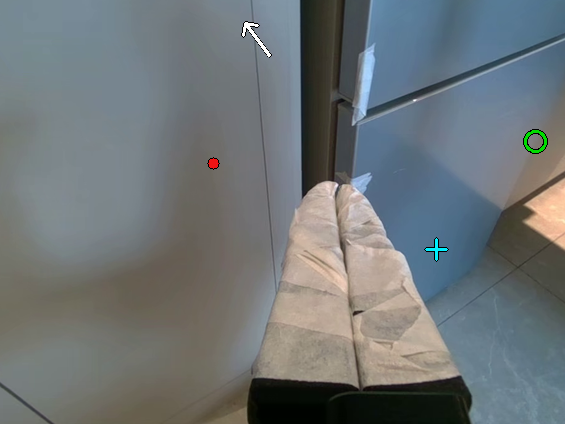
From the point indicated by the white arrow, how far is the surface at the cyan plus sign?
I get 30.2 inches.

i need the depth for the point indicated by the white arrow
Depth: 18.6 inches.

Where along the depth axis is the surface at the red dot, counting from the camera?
It's 22.3 inches away.

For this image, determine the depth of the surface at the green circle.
It's about 38.7 inches away.

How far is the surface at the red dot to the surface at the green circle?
Close to 33.3 inches.

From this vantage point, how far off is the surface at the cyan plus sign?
About 40.1 inches from the camera.

